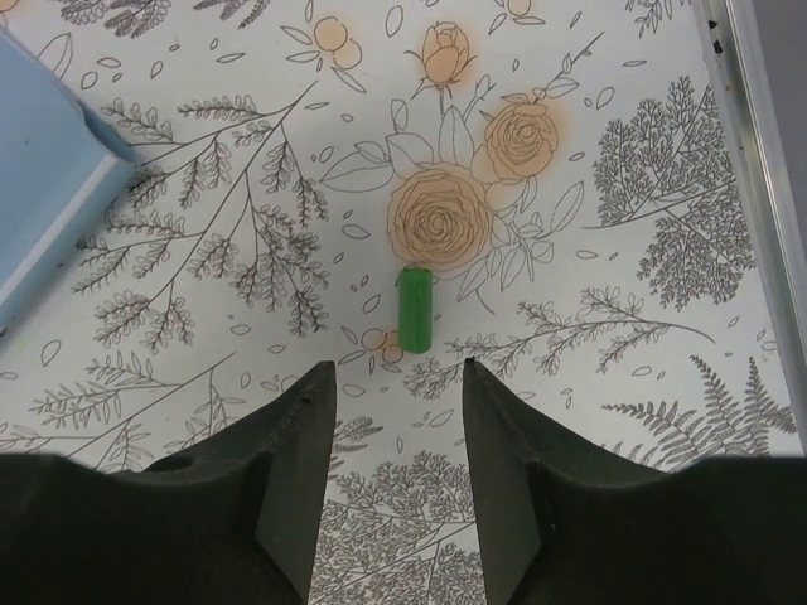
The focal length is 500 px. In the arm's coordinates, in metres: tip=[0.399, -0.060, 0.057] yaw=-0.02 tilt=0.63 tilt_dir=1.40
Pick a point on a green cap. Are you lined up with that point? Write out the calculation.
Green cap: pixel (412, 280)
Where the gripper would land if lowered vertically: (388, 329)
Error right in the image ≈ 0.009 m
Error up in the image ≈ 0.020 m
Image right, in the arm's axes = (cos(yaw), sin(yaw)) = (cos(-0.02), sin(-0.02)) = (1.000, -0.020)
Image up, in the arm's axes = (-sin(yaw), cos(yaw)) = (0.020, 1.000)
Move = error right × image right + error up × image up = 0.009 × (1.000, -0.020) + 0.020 × (0.020, 1.000) = (0.009, 0.020) m
Target = tip + move = (0.399, -0.060) + (0.009, 0.020) = (0.408, -0.040) m
Length of the move = √(0.009² + 0.020²) = 0.022 m
Lined up (within 0.02 m)? 0.022 ≥ 0.02, so no
